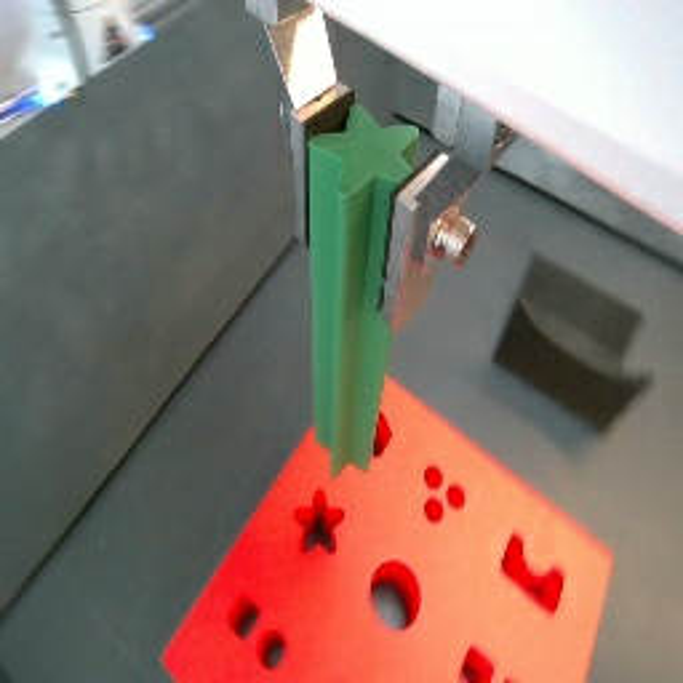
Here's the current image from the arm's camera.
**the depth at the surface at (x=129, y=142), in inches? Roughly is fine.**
15 inches.

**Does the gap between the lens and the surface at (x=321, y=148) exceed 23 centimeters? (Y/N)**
N.

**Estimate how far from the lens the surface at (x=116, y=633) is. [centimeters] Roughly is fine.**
32 centimeters.

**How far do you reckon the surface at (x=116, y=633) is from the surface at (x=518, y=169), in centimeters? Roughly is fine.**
60 centimeters.

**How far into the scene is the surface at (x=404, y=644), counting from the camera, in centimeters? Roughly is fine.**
28 centimeters.

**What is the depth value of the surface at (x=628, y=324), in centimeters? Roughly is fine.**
44 centimeters.

